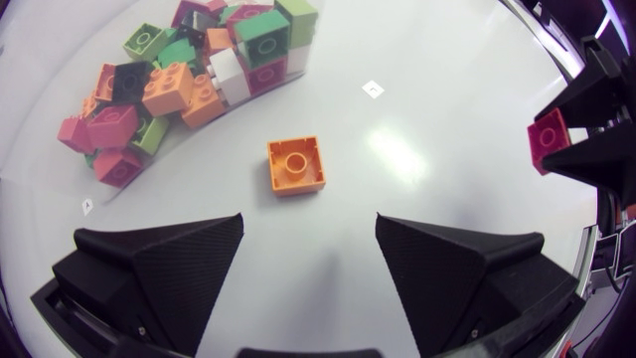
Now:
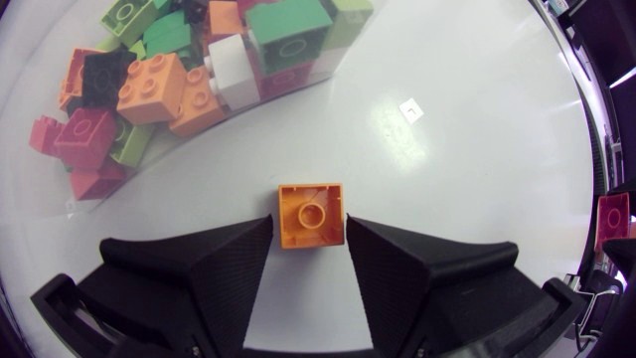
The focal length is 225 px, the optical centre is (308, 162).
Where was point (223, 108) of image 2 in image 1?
[222, 103]
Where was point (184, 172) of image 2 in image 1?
[192, 158]
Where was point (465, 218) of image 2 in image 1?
[448, 171]
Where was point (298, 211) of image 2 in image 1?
[284, 161]
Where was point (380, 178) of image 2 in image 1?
[355, 142]
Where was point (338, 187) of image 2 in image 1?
[314, 138]
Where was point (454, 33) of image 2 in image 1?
[407, 28]
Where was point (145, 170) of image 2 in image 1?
[159, 162]
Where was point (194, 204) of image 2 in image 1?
[201, 182]
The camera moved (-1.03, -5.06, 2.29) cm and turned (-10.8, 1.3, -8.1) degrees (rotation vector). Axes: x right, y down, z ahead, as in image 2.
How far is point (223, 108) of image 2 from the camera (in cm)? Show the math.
Same point in image 1: (222, 103)
Lens distortion: too large to triangulate
Depth by eye ≈ 11.5 cm
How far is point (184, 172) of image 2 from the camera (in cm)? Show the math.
Same point in image 1: (192, 158)
Lens distortion: too large to triangulate
Depth by eye ≈ 12.6 cm
